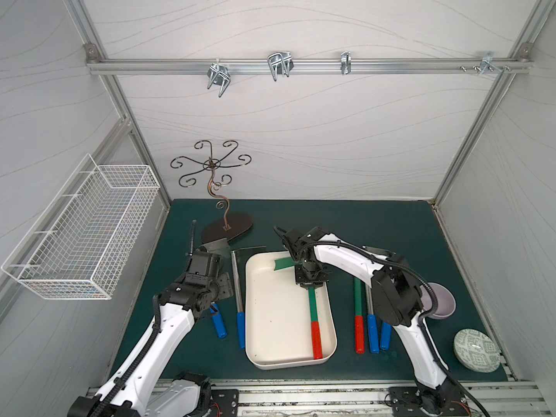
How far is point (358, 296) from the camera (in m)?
0.940
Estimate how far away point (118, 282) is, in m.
0.636
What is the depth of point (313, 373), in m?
0.806
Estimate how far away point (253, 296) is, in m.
0.950
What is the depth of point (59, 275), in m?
0.642
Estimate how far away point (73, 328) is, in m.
0.724
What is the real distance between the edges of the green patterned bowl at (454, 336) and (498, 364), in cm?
12.2
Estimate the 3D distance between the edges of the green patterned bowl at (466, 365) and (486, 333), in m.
0.110
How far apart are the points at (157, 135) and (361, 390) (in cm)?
105.3
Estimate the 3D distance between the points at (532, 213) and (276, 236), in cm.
71.6
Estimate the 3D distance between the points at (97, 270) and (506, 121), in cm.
118.6
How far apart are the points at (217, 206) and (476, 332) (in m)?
0.917
